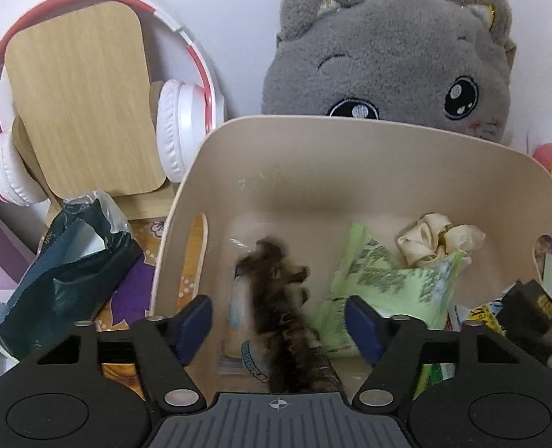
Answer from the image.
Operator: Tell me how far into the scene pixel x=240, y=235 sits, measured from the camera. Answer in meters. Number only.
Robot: 0.30
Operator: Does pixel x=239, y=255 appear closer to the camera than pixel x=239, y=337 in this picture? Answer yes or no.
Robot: No
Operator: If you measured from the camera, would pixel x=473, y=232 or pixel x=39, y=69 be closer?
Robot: pixel x=39, y=69
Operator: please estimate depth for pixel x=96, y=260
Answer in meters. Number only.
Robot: 0.24
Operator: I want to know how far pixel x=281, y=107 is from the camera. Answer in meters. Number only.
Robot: 0.25
